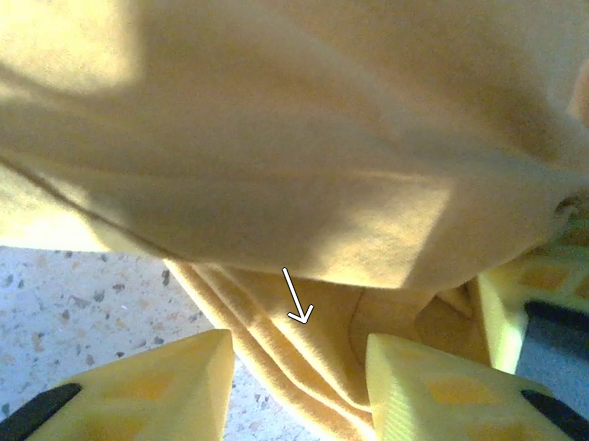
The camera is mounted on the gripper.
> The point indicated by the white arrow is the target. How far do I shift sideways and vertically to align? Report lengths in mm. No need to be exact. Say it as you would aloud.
Right: one millimetre, then up: six millimetres
